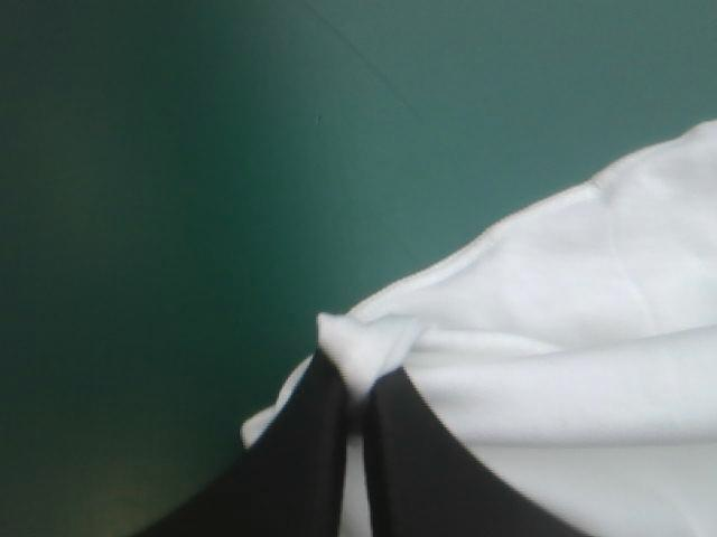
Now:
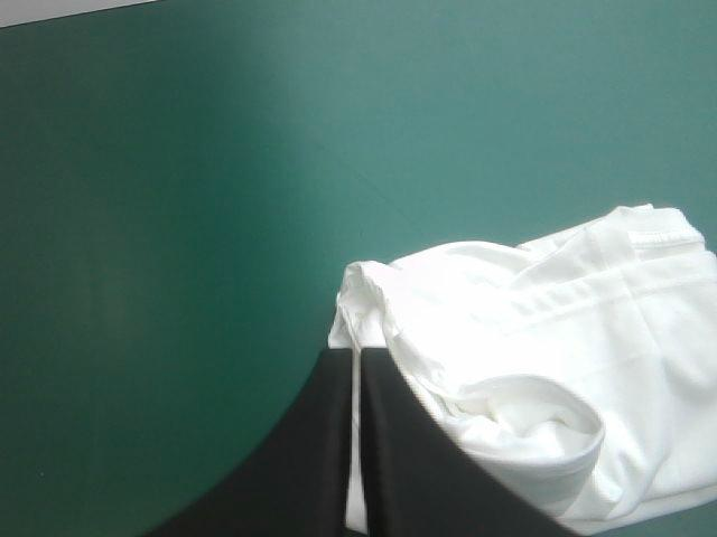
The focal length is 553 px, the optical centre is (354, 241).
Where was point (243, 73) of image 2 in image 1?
out of view
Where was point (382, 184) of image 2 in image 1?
[357, 30]
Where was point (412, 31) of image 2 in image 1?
out of view
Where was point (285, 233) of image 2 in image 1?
[191, 112]
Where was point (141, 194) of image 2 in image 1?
out of view
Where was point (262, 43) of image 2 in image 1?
out of view
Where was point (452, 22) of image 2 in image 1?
out of view
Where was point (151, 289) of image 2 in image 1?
out of view
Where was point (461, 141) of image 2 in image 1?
out of view
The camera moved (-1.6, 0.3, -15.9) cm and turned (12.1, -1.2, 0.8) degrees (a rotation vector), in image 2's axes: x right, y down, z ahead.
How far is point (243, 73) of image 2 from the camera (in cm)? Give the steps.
In image 1: out of view, so can't triangulate
Estimated depth: about 49.7 cm
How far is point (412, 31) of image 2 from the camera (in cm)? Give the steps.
In image 1: out of view, so can't triangulate
Estimated depth: about 51.2 cm
